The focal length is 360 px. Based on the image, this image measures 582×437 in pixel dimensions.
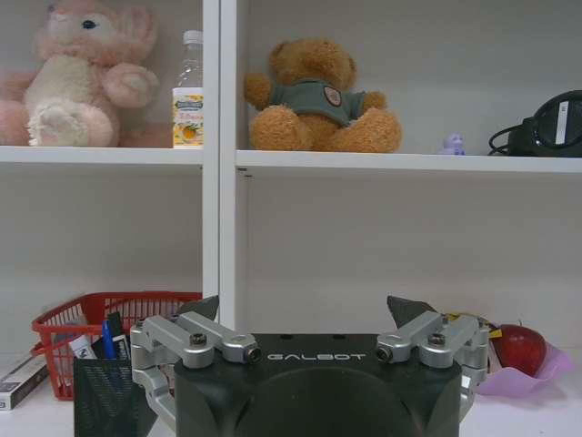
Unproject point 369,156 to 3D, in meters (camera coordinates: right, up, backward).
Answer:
(0.099, 0.077, -0.422)

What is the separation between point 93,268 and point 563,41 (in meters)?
0.975

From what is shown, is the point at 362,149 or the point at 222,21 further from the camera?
the point at 362,149

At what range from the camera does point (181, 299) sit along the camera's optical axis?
647 millimetres

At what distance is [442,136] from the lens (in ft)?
2.195

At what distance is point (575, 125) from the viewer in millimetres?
473

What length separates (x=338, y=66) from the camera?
1.798ft

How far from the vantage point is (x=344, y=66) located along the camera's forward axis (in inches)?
22.11

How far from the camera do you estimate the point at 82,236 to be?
64.4cm

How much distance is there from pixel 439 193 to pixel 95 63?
0.620 metres

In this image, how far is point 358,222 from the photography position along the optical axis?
66.7 centimetres

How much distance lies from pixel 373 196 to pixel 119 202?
18.31 inches

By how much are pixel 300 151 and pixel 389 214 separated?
0.288 metres

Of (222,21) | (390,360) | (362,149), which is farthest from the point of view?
(362,149)

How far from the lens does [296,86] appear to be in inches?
21.29

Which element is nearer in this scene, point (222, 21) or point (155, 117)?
point (222, 21)

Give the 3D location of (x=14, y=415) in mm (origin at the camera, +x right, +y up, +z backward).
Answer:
(-359, -256, -467)

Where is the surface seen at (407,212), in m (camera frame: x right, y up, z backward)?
(0.229, 0.017, -0.670)

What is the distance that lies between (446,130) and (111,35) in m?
0.591

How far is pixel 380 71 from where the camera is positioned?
0.655m

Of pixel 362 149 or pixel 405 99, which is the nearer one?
pixel 362 149

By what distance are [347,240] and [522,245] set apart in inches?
13.54

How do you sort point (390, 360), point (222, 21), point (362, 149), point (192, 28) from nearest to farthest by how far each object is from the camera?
point (390, 360)
point (222, 21)
point (362, 149)
point (192, 28)
